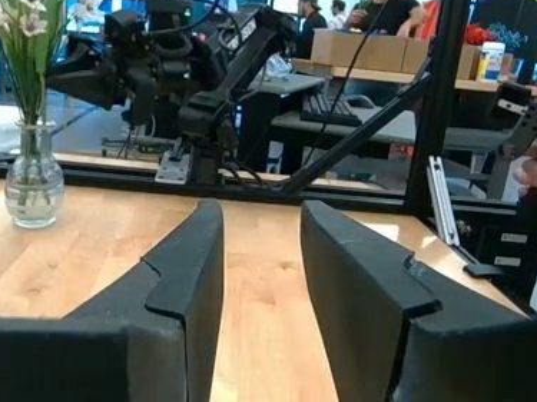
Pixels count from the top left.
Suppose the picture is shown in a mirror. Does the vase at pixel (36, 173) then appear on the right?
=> yes
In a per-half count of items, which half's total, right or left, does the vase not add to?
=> right
